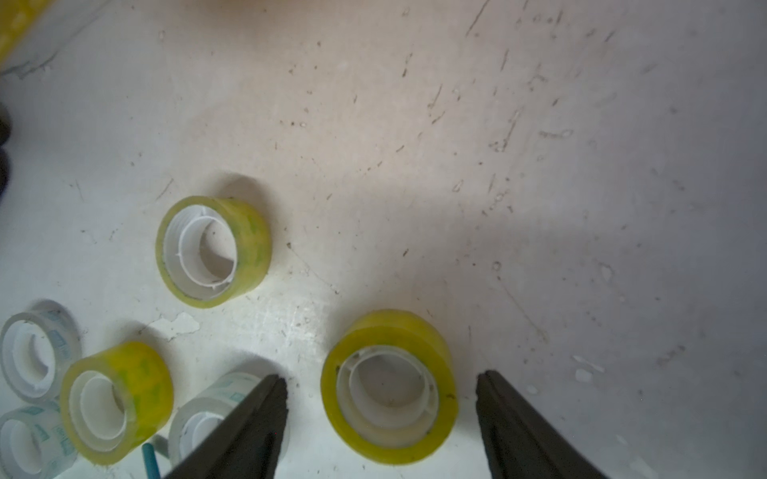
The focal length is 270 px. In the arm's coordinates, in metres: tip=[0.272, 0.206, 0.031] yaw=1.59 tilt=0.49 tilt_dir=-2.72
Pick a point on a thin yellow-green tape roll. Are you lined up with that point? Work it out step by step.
Thin yellow-green tape roll: pixel (387, 383)
Where the gripper would land: (389, 363)
Gap right in the image ≈ -0.001 m
Gap up in the image ≈ -0.009 m
Image right, in the arm's axes = (cos(yaw), sin(yaw)) = (cos(1.59), sin(1.59)) = (-0.019, 1.000)
Image up, in the arm's axes = (-sin(yaw), cos(yaw)) = (-1.000, -0.019)
Move = gap right * image right + gap up * image up = -0.001 * (-0.019, 1.000) + (-0.009) * (-1.000, -0.019) = (0.009, -0.001) m
Goal = tip + move = (0.272, 0.206) + (0.009, -0.001) = (0.281, 0.205) m
Length of the move = sqrt(0.009^2 + (-0.001)^2) = 0.009 m
Lined up (within 0.02 m)? 0.009 < 0.02, so yes
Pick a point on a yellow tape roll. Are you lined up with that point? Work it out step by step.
Yellow tape roll: pixel (118, 386)
Where the gripper would land: (389, 363)
Gap right in the image ≈ -0.121 m
Gap up in the image ≈ -0.016 m
Image right, in the arm's axes = (cos(yaw), sin(yaw)) = (cos(1.59), sin(1.59)) = (-0.019, 1.000)
Image up, in the arm's axes = (-sin(yaw), cos(yaw)) = (-1.000, -0.019)
Move = gap right * image right + gap up * image up = -0.121 * (-0.019, 1.000) + (-0.016) * (-1.000, -0.019) = (0.018, -0.121) m
Goal = tip + move = (0.272, 0.206) + (0.018, -0.121) = (0.290, 0.085) m
Length of the move = sqrt(0.018^2 + (-0.121)^2) = 0.122 m
Lined up (within 0.02 m)? 0.122 >= 0.02, so no
